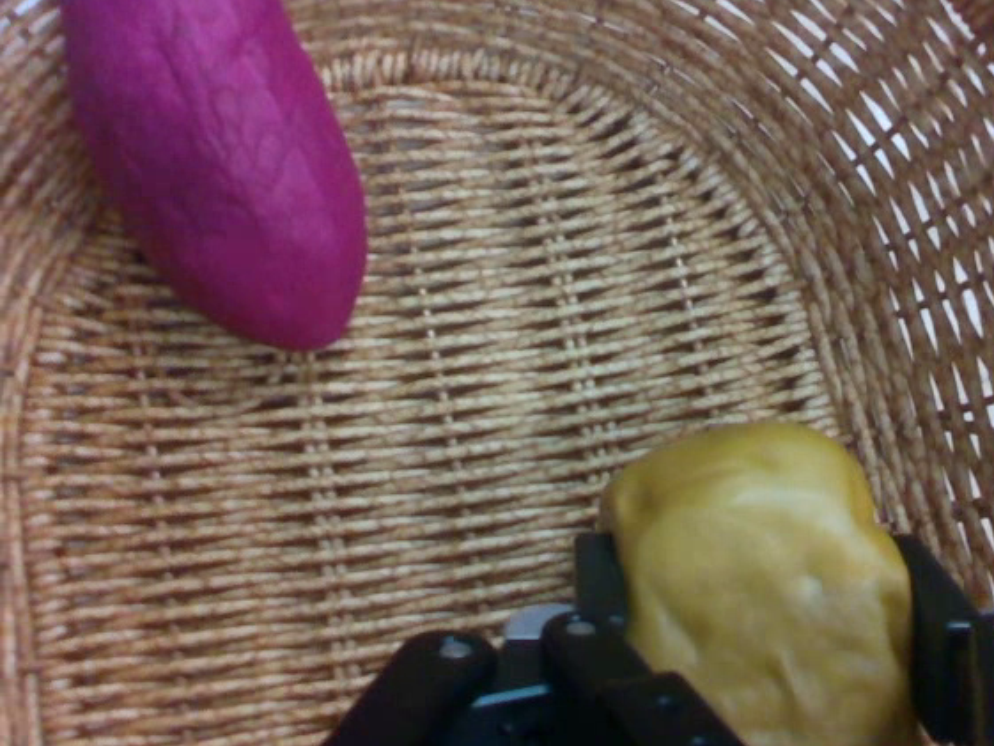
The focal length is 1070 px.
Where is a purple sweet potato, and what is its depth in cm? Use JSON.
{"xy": [213, 147], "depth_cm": 19.7}
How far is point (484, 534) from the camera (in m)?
0.231
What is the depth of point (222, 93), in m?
0.197
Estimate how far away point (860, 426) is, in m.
0.233
